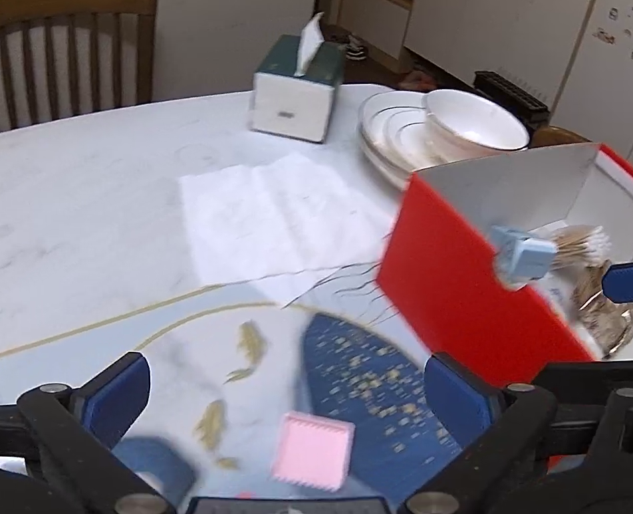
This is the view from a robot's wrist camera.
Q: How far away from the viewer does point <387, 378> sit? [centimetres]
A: Depth: 34.0 cm.
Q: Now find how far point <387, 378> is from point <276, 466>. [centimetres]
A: About 10.4 cm.
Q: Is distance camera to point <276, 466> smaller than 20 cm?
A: No.
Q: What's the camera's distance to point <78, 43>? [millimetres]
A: I'd estimate 978 mm.
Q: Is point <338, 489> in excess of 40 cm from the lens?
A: No.
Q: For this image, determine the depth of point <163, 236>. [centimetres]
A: Close to 40.3 cm.
